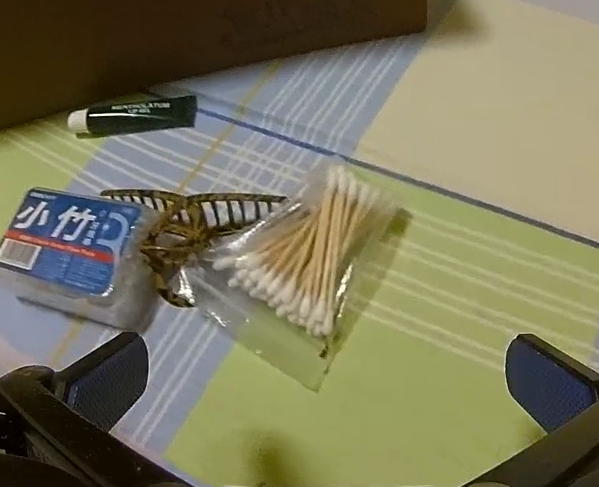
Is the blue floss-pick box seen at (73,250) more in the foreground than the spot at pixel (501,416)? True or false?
false
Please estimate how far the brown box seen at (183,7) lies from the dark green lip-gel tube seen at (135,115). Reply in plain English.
The distance from the brown box seen at (183,7) to the dark green lip-gel tube seen at (135,115) is 7cm.
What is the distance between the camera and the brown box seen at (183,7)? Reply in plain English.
From where the picture was taken, the brown box seen at (183,7) is about 29cm away.
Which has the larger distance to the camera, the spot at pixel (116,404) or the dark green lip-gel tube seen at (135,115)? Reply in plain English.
Between the dark green lip-gel tube seen at (135,115) and the spot at pixel (116,404), the one that lies farther from the camera is the dark green lip-gel tube seen at (135,115).
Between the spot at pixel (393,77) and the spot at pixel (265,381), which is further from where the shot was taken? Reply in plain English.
Between the spot at pixel (265,381) and the spot at pixel (393,77), the more distant from the lens is the spot at pixel (393,77).
